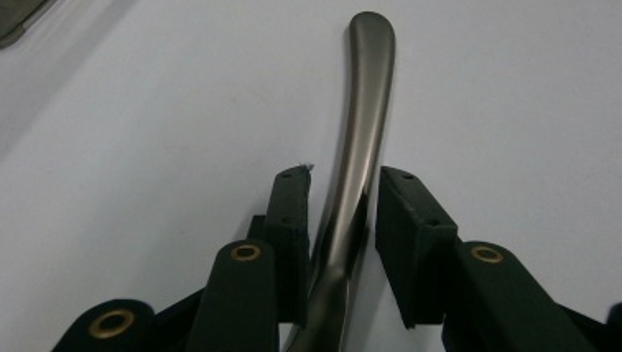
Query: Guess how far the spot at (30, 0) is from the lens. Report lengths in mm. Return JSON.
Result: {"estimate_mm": 140}
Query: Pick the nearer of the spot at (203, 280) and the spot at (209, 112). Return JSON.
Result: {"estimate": "spot at (203, 280)"}
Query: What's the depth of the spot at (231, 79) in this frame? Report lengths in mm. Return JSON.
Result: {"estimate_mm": 137}
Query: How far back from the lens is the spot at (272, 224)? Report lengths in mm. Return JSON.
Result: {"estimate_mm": 72}
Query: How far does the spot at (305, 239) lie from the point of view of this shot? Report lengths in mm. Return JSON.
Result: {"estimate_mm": 76}
